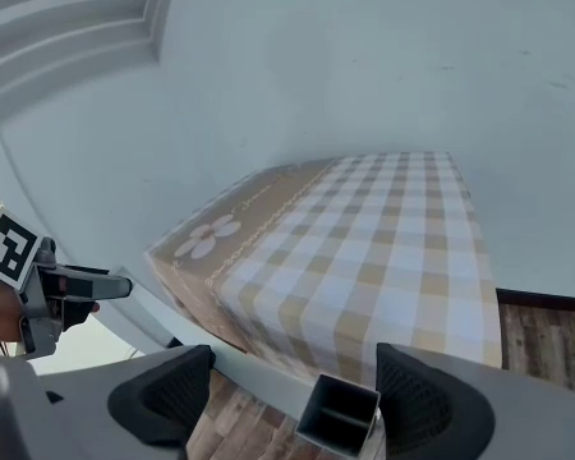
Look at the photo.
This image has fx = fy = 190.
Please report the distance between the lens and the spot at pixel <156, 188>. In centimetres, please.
It's roughly 93.6 cm from the lens.
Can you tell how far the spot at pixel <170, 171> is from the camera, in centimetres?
The depth is 99.4 cm.
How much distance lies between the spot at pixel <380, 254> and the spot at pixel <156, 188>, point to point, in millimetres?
Best guess: 1112 mm.
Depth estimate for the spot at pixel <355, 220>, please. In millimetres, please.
Maybe 302 mm.
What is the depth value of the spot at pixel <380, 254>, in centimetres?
Around 22.1 cm.
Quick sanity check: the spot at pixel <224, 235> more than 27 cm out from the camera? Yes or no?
yes
